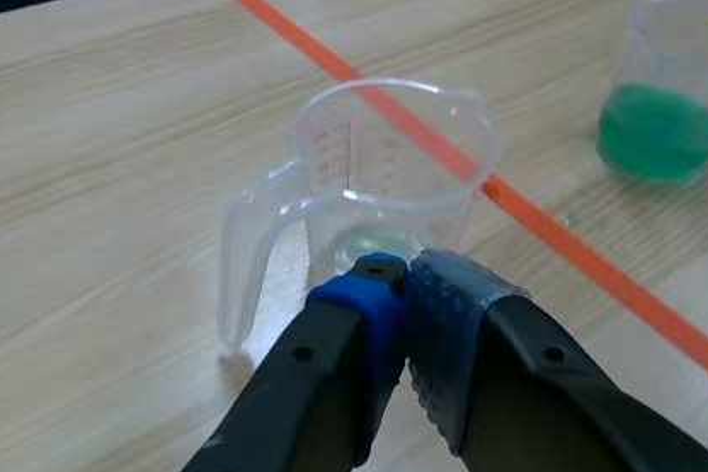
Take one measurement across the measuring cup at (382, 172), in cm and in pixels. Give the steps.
True size ≈ 13.5 cm
Endpoints: (221, 246), (489, 124)
Size in the image = √((489 − 221)² + (246 − 124)²) = 294 px
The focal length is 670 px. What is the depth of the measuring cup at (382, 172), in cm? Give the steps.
Depth = focal length × true size / size in the image = 670 × 13.5 / 294 = 30.8 cm
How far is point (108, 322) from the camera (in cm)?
32.6
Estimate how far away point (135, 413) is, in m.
0.293
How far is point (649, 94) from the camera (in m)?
0.394
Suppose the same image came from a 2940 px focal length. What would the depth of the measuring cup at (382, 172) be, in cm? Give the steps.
Depth = focal length × true size / size in the image = 2940 × 13.5 / 294 = 135.0 cm
